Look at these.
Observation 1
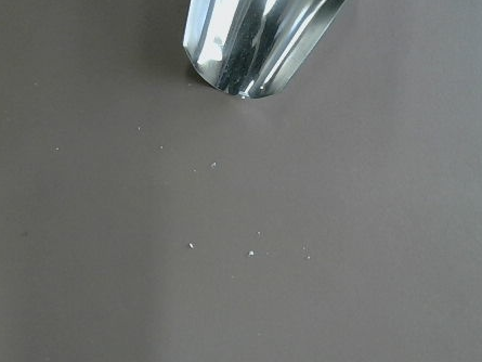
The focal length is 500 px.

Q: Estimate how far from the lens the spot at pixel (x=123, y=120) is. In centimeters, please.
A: Around 32.5 cm
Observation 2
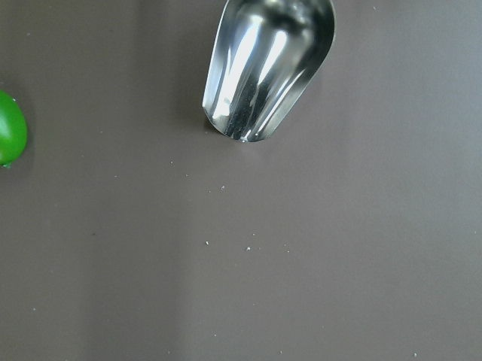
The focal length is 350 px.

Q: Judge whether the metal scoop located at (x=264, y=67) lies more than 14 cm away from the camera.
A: Yes
